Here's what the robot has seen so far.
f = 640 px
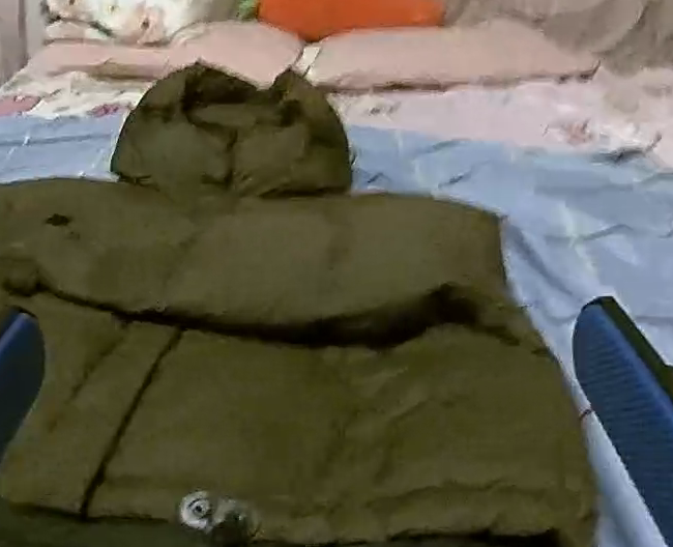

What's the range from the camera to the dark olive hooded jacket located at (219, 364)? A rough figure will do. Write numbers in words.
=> Seventeen inches
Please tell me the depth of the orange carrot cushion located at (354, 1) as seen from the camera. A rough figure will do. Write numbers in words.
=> Sixty-one inches
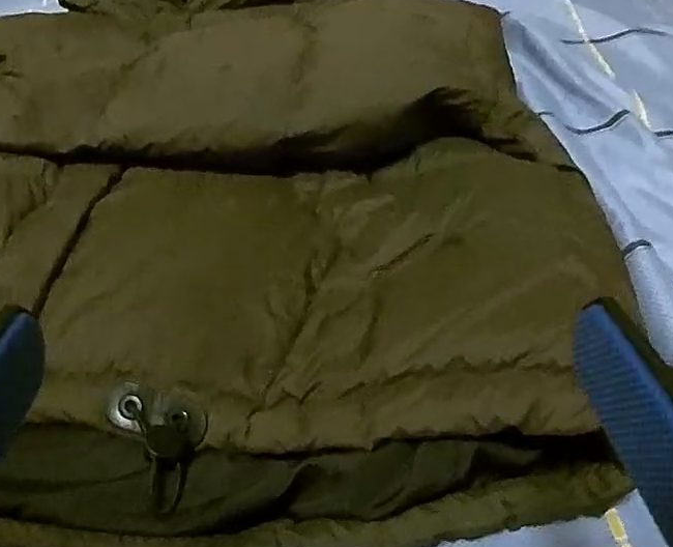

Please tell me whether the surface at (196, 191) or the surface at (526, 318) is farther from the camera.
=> The surface at (196, 191)
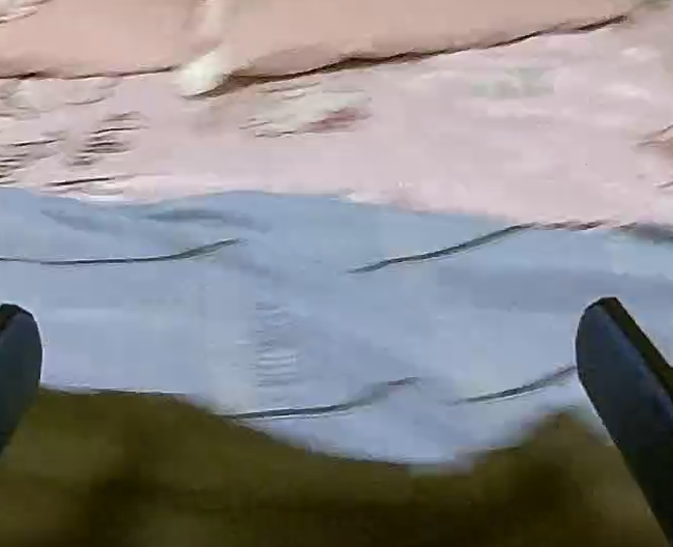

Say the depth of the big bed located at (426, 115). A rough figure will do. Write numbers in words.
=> Twenty-seven inches
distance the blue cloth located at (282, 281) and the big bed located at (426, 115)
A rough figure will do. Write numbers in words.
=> Thirteen inches
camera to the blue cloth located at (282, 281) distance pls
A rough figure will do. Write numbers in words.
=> Eighteen inches
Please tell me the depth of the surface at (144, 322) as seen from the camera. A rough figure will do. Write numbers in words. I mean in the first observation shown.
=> Eighteen inches
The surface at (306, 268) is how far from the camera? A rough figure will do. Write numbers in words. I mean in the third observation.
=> Eighteen inches
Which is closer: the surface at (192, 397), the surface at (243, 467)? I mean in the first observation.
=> The surface at (243, 467)
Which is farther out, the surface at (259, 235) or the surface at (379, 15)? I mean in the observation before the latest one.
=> The surface at (379, 15)
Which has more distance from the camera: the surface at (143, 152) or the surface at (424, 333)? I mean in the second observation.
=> The surface at (143, 152)
